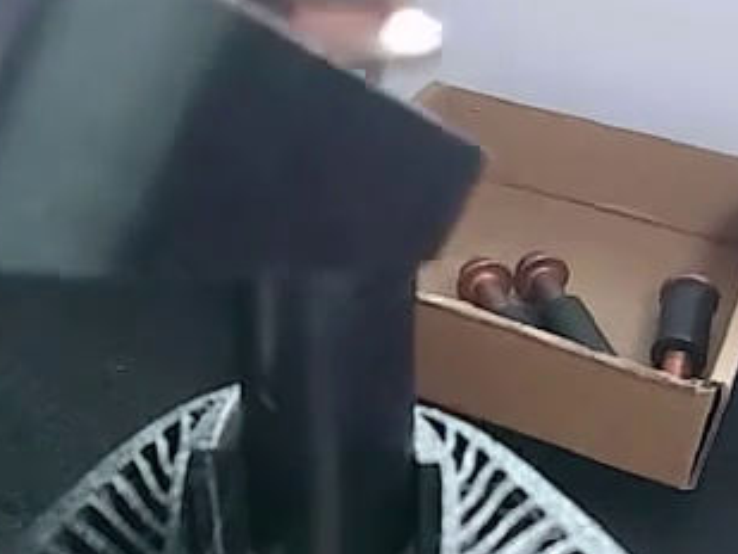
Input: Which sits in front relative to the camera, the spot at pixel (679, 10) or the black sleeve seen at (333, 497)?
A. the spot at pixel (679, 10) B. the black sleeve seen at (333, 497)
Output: B. the black sleeve seen at (333, 497)
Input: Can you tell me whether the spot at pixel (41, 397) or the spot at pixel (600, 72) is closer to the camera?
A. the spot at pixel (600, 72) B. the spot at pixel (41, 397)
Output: B. the spot at pixel (41, 397)
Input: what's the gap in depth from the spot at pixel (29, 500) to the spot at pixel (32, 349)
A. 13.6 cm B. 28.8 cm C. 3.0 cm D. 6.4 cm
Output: D. 6.4 cm
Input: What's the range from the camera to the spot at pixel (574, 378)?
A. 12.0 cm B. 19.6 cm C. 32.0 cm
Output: C. 32.0 cm
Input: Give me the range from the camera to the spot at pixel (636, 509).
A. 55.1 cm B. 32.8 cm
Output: B. 32.8 cm
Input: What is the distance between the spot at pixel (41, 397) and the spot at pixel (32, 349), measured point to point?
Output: 2.9 cm
